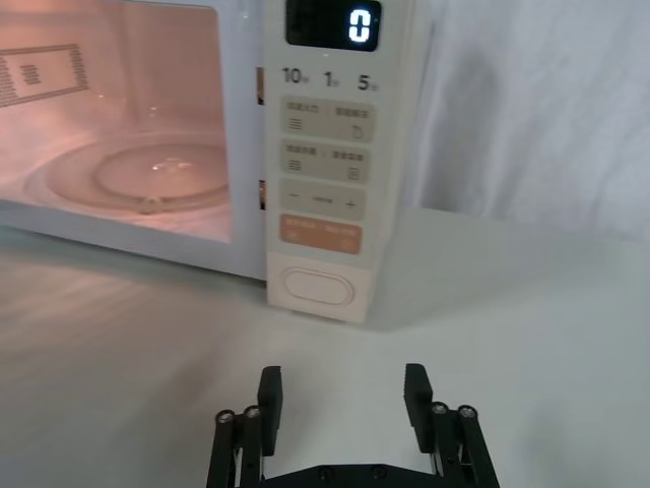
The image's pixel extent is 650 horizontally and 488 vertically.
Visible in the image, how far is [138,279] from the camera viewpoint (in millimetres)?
368

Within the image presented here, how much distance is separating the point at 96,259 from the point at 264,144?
23.6 cm

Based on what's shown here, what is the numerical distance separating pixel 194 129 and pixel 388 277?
1.270ft

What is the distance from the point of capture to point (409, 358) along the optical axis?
31.0cm

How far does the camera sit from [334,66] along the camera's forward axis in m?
0.225

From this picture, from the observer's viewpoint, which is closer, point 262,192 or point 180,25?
point 262,192

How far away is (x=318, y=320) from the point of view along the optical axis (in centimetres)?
33.7

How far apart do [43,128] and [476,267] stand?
1.756 feet

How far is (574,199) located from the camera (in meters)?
0.566

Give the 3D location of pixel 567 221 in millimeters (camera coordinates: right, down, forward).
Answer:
(357, -37, 583)

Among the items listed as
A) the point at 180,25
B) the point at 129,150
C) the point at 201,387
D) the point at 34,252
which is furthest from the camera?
the point at 180,25

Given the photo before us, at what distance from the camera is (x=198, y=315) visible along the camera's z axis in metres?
0.333

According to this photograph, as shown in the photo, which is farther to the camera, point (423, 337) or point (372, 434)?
point (423, 337)

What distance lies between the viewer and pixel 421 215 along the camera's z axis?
51.6cm

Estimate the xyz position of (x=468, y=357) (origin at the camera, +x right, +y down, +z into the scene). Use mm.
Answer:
(114, 88, 315)

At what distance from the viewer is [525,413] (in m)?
0.274

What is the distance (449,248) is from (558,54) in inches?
11.18
